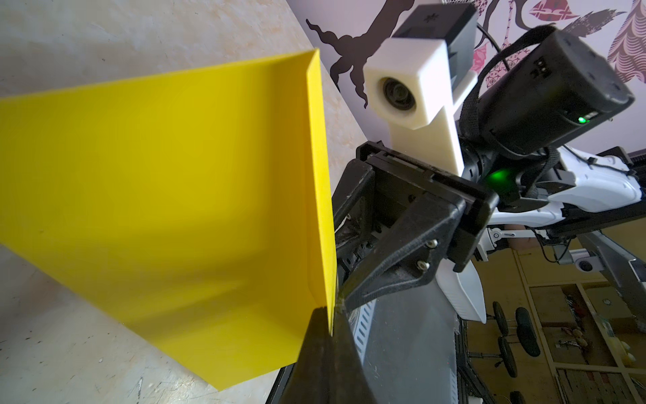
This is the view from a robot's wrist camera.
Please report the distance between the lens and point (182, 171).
6.2cm.

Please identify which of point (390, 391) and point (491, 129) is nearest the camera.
Point (491, 129).

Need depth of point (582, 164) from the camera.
25.7cm.

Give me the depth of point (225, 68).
5.2cm.

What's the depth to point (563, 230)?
33.4cm.

